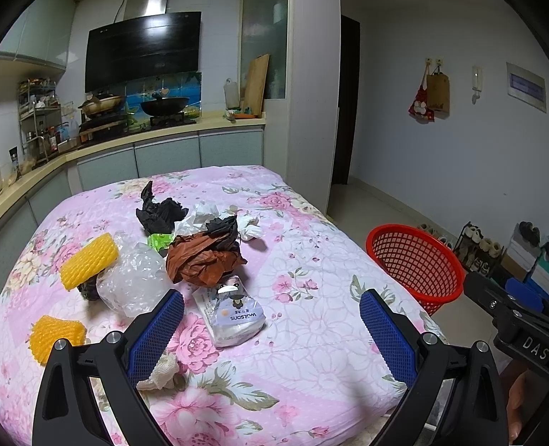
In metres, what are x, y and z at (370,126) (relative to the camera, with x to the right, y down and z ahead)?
(1.028, -1.037, 2.030)

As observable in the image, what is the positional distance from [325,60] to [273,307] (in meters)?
1.16

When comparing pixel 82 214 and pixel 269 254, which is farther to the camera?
pixel 82 214

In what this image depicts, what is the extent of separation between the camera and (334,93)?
0.99 m

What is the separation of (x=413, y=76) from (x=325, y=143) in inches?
53.45

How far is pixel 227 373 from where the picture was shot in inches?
5.77

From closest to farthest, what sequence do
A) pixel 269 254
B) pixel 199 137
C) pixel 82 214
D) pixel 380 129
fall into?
pixel 269 254 < pixel 82 214 < pixel 199 137 < pixel 380 129

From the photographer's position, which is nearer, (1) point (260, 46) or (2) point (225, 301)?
(2) point (225, 301)

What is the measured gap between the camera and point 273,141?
1144 millimetres

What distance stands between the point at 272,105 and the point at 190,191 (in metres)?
0.85

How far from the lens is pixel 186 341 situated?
16.9 centimetres

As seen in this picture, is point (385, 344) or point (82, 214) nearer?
point (385, 344)

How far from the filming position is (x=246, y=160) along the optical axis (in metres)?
1.26

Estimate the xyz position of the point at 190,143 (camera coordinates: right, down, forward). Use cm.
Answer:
(-44.5, -42.8, 106.4)

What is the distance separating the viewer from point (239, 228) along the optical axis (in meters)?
0.31

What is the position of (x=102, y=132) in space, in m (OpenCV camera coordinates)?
(-1.031, -0.563, 0.937)

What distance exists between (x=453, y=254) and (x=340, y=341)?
1.069 ft

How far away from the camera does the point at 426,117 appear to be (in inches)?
54.53

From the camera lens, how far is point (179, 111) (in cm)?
118.2

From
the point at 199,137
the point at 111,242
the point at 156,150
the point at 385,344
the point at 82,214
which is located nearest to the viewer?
the point at 385,344

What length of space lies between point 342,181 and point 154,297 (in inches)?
101.44

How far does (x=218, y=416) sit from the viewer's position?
113 mm

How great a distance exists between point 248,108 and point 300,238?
1.19 m
